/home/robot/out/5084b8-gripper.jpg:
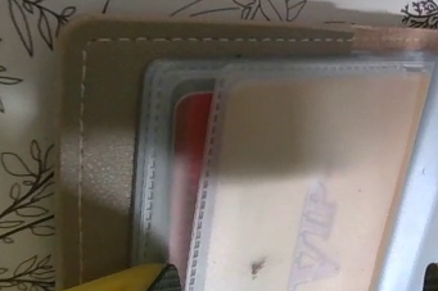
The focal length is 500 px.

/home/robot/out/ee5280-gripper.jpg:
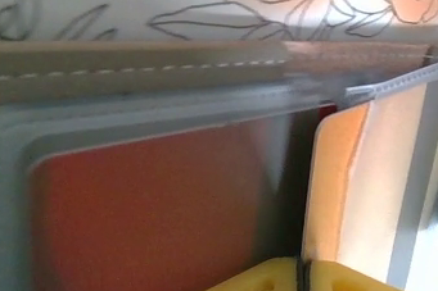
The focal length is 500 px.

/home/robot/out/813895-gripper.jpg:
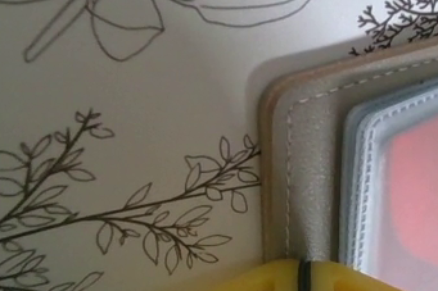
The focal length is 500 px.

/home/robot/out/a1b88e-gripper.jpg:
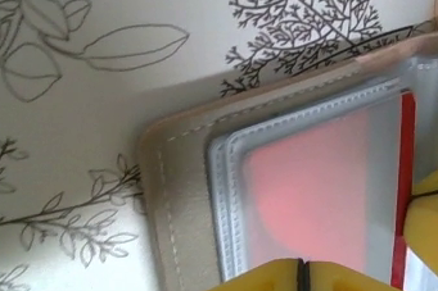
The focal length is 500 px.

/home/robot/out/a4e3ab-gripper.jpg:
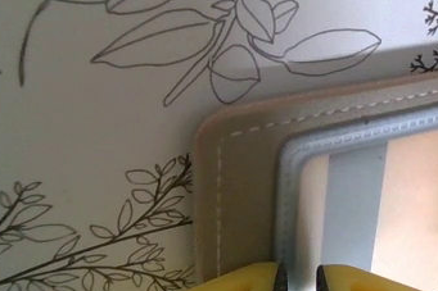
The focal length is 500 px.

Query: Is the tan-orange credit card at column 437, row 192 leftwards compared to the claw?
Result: no
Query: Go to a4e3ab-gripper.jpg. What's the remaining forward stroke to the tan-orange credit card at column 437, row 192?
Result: 19 mm
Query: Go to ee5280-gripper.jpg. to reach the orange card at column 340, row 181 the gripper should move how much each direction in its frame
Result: right by 8 mm, then up by 11 mm, then forward by 18 mm
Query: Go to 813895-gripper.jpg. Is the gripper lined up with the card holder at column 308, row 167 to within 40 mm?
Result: yes
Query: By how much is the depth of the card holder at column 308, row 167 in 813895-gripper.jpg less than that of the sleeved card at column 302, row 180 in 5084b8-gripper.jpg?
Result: 23 mm
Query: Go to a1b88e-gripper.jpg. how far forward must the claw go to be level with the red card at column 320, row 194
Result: 33 mm
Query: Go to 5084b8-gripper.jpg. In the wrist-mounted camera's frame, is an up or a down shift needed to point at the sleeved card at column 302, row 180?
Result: up
